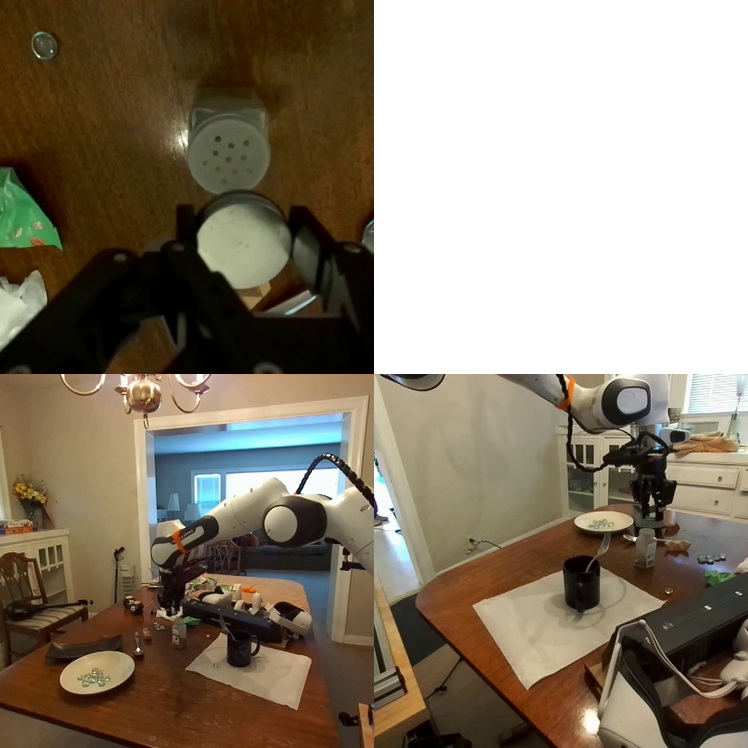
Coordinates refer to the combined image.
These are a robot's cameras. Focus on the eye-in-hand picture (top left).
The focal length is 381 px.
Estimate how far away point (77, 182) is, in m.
0.31
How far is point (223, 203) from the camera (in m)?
0.16
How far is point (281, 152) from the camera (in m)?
0.29
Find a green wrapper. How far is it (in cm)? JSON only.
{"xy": [2, 210], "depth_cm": 29.7}
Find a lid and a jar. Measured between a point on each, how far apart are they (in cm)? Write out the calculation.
Lid: pixel (244, 243), depth ≈ 16.3 cm
Jar: pixel (228, 147), depth ≈ 18.3 cm
Offset across the image ≈ 4.3 cm
Depth offset = 18.3 - 16.3 = 2.0 cm
Total distance = √(offset across the image² + depth offset²) = √(4.3² + 2.0²) = 4.7 cm
